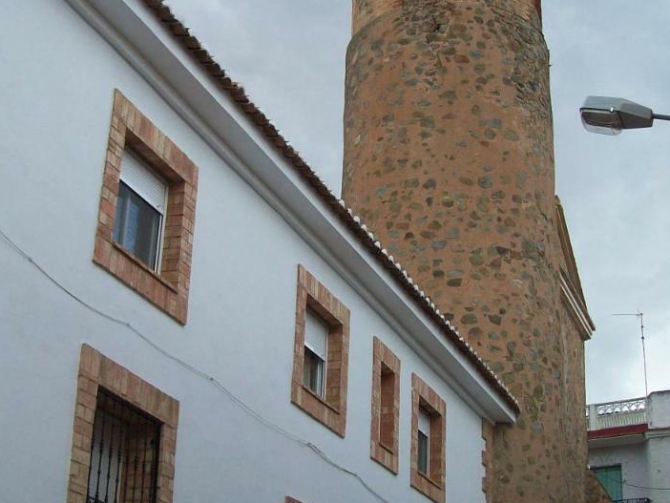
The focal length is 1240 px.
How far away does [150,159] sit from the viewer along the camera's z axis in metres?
10.8

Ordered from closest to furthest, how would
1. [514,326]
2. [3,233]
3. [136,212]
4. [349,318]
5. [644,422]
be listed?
[3,233]
[136,212]
[349,318]
[514,326]
[644,422]

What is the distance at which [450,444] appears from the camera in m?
17.3

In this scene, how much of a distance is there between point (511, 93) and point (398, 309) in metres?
6.80

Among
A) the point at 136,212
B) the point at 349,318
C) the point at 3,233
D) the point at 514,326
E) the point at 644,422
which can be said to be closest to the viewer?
the point at 3,233

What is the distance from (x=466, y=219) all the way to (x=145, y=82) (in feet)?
32.9

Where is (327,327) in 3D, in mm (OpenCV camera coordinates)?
(-83, 875, 14187)

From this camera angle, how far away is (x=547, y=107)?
22.2 metres

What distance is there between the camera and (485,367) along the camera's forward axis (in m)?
17.8

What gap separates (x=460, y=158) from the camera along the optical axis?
66.7 feet

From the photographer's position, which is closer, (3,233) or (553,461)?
(3,233)

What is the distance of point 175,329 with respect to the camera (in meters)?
10.6

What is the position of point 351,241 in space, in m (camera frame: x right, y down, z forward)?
(0.19, -0.11, 13.87)

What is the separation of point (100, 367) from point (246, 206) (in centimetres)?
329

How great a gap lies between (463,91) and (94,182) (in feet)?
39.0

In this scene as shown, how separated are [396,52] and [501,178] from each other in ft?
9.72

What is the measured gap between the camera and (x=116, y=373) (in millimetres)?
9674

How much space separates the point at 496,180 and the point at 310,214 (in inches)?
304

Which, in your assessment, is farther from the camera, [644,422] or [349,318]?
[644,422]

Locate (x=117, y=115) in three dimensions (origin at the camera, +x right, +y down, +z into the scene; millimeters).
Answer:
(-1797, -1122, 10176)

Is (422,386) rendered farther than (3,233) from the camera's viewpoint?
Yes

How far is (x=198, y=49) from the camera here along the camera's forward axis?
10576mm

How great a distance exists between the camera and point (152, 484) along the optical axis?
10024mm
